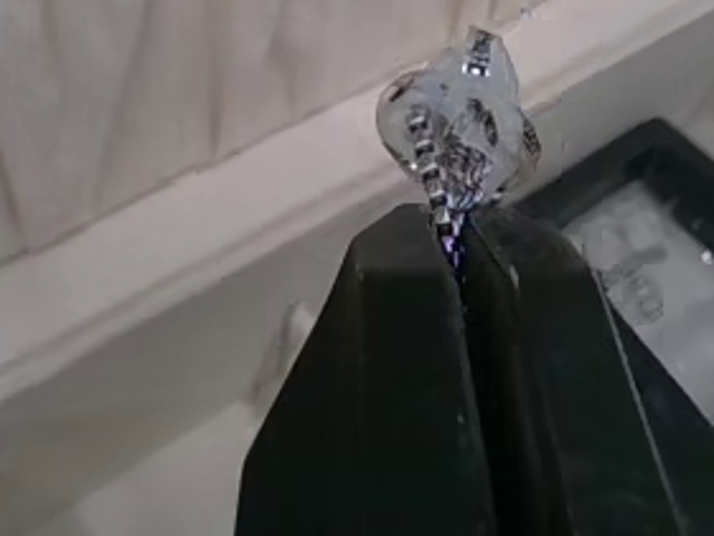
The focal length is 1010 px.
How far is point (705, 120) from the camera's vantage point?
0.264 metres

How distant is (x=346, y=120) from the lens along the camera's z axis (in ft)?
0.667

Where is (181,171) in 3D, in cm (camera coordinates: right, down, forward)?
(-3.3, -1.8, 19.0)

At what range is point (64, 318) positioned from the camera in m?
0.171

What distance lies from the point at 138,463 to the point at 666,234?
0.437 ft

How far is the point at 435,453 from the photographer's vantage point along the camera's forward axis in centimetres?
6.5

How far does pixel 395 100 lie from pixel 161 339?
0.089 metres

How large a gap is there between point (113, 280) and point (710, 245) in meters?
0.146

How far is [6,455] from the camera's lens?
173mm

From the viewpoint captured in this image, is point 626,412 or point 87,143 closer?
point 626,412

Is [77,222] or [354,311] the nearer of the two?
[354,311]

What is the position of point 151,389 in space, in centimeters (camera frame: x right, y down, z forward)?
(-3.8, 2.2, 18.9)

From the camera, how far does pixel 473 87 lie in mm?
106

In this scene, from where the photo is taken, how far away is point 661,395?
71mm

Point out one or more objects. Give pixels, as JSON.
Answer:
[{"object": "chain", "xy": [466, 125]}]

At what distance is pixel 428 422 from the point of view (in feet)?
0.220

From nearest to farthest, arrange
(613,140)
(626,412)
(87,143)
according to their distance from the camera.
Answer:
(626,412) < (87,143) < (613,140)
